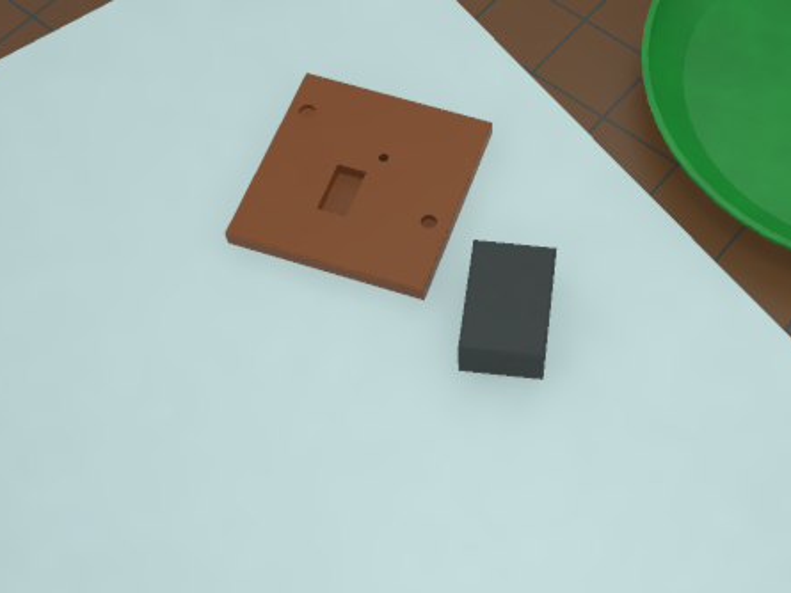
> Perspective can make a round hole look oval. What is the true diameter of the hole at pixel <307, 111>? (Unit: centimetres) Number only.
0.9
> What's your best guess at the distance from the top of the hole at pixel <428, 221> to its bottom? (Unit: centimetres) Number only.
0.4
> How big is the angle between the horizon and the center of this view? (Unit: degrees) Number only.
61
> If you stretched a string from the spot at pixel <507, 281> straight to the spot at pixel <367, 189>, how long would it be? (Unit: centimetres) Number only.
9.8
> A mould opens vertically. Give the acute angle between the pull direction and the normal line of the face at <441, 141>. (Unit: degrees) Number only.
0
